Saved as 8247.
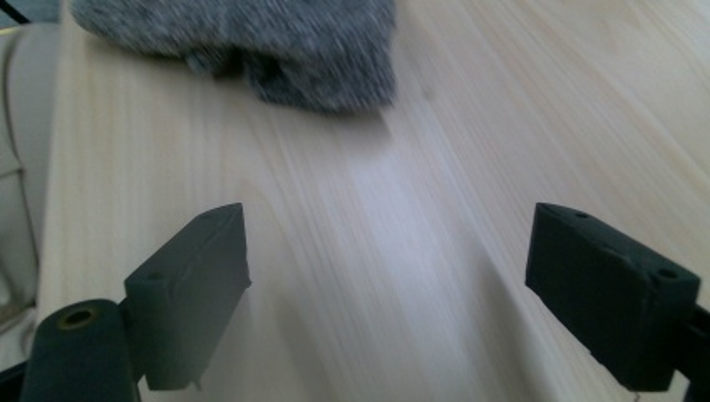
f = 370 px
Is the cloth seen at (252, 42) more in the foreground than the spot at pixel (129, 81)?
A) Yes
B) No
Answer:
A)
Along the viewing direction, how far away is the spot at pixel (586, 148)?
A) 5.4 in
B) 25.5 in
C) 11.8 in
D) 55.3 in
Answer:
A)
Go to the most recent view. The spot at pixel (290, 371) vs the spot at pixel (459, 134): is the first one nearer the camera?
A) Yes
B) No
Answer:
A)
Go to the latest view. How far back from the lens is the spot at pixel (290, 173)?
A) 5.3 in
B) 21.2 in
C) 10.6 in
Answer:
A)
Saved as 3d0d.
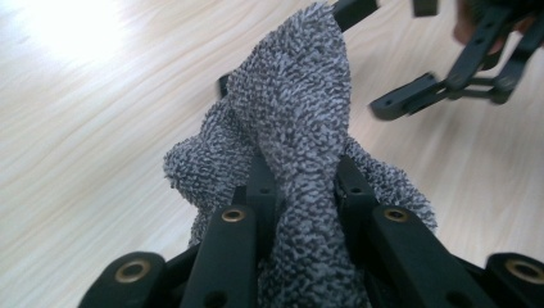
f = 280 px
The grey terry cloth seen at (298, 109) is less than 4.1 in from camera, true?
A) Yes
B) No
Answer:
A)
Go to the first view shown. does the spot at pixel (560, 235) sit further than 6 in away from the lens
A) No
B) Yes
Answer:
A)
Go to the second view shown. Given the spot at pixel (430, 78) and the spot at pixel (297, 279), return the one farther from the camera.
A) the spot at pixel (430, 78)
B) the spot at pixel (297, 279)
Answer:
A)
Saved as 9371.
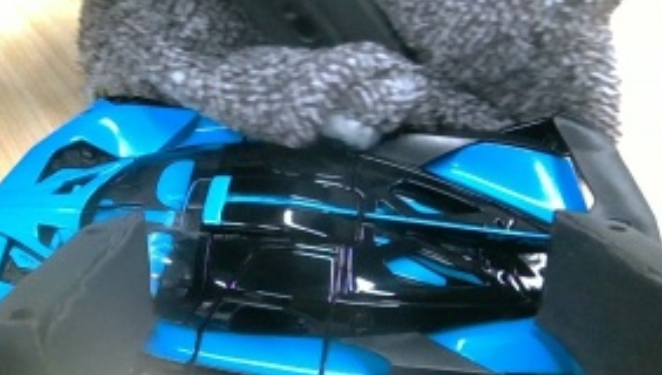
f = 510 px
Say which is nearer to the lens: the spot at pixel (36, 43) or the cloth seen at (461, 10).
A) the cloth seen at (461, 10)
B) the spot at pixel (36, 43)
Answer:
A)
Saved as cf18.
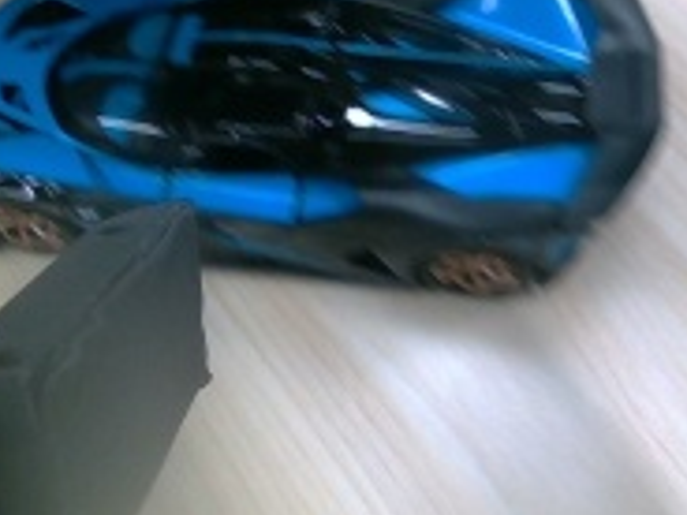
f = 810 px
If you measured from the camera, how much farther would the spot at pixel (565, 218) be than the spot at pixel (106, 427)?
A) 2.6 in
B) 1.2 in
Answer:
A)
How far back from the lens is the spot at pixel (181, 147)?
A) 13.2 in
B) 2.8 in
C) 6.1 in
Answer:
C)
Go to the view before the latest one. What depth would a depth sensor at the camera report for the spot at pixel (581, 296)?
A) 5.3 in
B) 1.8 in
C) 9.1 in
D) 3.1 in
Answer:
D)
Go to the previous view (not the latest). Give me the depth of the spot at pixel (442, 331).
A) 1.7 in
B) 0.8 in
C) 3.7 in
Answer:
C)
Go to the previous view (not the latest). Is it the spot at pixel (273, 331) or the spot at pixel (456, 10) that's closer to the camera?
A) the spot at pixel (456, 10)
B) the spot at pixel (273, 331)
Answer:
B)
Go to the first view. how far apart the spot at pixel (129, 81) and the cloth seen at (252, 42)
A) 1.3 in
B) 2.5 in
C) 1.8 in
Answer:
B)
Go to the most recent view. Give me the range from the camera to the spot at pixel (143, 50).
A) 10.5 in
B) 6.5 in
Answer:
B)
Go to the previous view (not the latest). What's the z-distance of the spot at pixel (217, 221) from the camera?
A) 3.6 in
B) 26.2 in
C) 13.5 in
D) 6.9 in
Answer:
A)
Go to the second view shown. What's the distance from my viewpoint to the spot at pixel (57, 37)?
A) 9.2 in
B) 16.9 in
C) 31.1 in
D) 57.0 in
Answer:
A)
